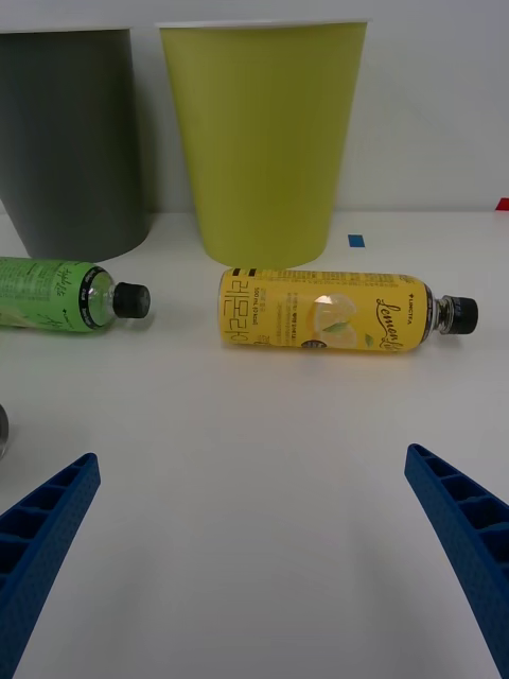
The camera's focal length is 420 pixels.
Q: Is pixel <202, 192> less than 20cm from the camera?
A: nope
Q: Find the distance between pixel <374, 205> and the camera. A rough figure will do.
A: 61cm
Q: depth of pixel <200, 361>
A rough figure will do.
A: 35cm
